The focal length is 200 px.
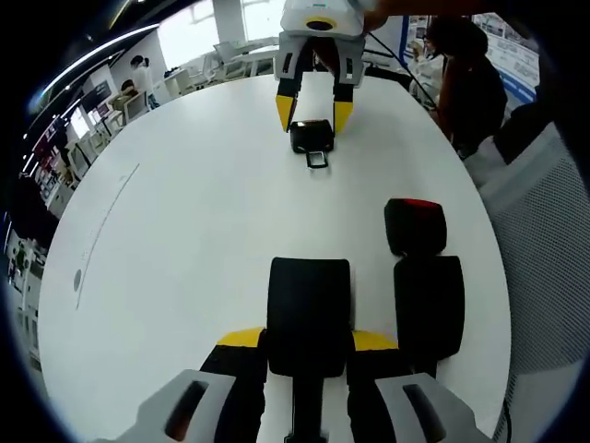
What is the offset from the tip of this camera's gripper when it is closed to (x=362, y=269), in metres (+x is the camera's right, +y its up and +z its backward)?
(0.044, 0.032, -0.036)

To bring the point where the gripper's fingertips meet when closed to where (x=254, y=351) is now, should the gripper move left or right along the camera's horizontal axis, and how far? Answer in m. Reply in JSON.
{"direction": "left", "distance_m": 0.026}

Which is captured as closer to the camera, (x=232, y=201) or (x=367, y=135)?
(x=232, y=201)

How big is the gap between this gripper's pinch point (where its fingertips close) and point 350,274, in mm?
56

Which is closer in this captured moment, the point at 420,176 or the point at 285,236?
the point at 285,236

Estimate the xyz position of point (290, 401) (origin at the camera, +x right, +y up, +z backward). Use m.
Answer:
(-0.010, -0.119, -0.105)

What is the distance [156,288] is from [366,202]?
229 mm

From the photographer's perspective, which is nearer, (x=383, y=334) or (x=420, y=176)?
(x=383, y=334)

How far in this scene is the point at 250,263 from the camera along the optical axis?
6.28 inches

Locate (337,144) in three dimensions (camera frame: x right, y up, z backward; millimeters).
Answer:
(44, 119, -230)

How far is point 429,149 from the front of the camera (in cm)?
22.7

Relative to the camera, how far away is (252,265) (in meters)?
0.159

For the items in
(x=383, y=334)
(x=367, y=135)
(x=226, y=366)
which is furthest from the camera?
(x=367, y=135)

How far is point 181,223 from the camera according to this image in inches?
7.29

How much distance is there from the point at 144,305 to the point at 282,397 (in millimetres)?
159

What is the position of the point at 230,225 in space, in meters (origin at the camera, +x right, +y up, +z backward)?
(-0.071, 0.011, -0.179)

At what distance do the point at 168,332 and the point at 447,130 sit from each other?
105.5 centimetres

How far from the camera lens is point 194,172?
0.740 ft

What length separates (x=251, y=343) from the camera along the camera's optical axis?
83 mm

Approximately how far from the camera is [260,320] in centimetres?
13.6

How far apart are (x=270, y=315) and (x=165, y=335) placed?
120 mm

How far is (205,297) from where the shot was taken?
146mm

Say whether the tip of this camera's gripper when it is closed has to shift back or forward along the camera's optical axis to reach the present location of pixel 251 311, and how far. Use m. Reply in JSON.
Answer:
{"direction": "forward", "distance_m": 0.024}

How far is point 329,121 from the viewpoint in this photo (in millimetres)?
262

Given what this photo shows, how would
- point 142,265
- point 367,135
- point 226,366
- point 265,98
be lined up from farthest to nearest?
1. point 265,98
2. point 367,135
3. point 142,265
4. point 226,366

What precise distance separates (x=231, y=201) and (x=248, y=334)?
14.2cm
